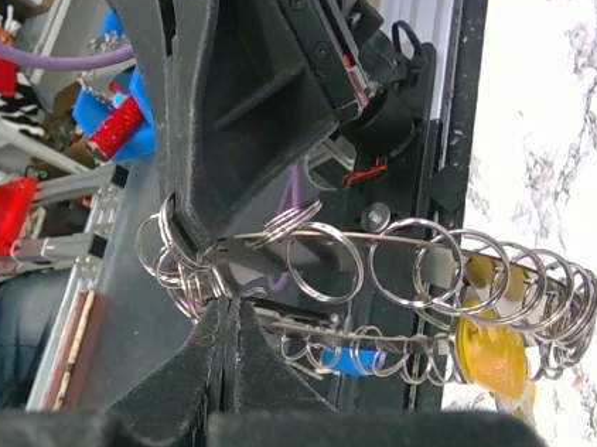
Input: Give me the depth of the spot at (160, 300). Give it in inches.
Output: 26.7 in
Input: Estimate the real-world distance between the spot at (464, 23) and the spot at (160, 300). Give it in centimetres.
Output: 46.0 cm
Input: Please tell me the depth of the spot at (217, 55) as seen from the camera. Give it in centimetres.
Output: 17.2 cm
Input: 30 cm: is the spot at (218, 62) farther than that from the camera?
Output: no
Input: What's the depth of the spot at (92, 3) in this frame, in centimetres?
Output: 229.9 cm
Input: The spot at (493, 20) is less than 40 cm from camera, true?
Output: no
